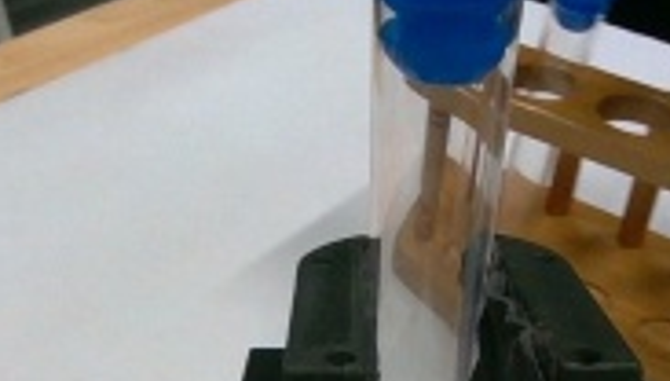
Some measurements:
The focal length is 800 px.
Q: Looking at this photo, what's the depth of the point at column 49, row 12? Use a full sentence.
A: The camera is separated from the point at column 49, row 12 by 1.970 m.
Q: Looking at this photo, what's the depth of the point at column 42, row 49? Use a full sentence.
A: The camera is separated from the point at column 42, row 49 by 0.489 m.
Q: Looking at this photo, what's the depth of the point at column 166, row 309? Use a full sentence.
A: The camera is separated from the point at column 166, row 309 by 0.280 m.
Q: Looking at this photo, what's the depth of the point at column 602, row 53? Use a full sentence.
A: The camera is separated from the point at column 602, row 53 by 0.444 m.
